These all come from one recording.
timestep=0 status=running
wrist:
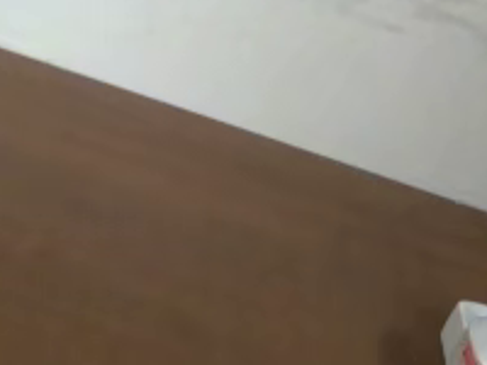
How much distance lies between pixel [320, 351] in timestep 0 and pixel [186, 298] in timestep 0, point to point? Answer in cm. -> About 7.5 cm apart.
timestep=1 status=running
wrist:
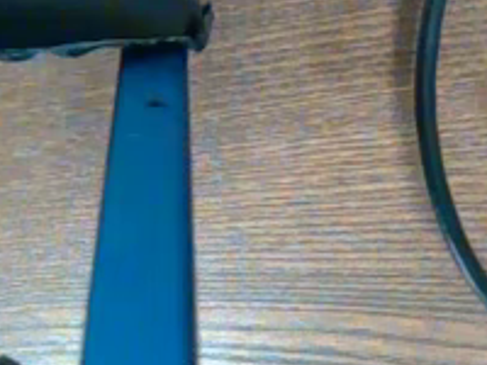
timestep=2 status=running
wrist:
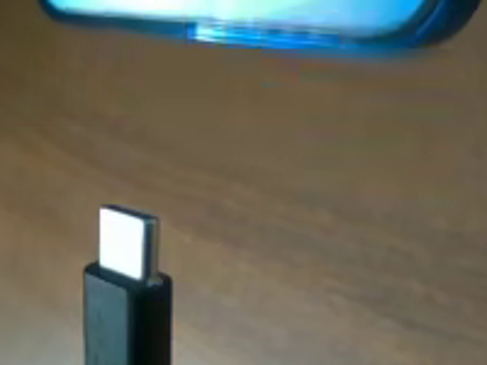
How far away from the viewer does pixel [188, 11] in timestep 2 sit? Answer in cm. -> Somewhere near 10.3 cm.
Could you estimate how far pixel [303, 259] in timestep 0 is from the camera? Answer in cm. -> It's 49.7 cm away.
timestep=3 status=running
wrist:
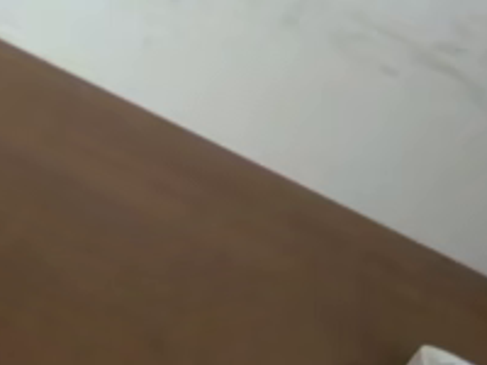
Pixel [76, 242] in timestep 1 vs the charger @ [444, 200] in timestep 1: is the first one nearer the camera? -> Nope
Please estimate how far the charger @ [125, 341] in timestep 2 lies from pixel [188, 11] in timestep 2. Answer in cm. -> 4.3 cm
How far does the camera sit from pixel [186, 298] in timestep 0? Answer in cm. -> Looks like 42.0 cm.
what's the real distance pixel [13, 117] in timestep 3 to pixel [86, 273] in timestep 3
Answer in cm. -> The distance is about 15.7 cm.
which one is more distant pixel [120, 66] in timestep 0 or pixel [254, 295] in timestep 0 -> Pixel [120, 66] in timestep 0 is further away.
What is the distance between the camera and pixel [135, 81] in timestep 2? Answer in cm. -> 51.9 cm or so.
